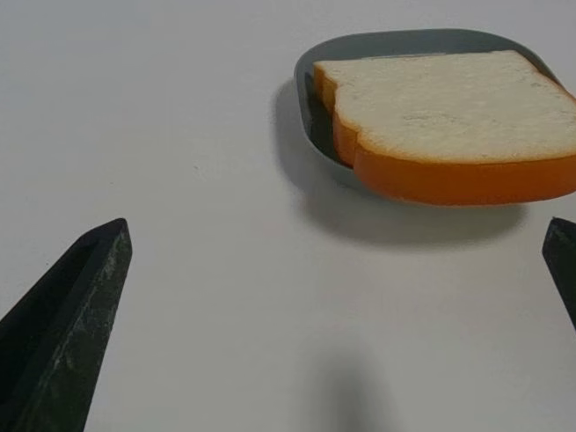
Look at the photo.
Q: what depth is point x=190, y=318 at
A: Point x=190, y=318 is at a depth of 22.3 centimetres.
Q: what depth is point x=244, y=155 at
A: Point x=244, y=155 is at a depth of 29.5 centimetres.
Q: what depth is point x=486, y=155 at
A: Point x=486, y=155 is at a depth of 20.5 centimetres.
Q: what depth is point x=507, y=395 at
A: Point x=507, y=395 is at a depth of 19.3 centimetres.
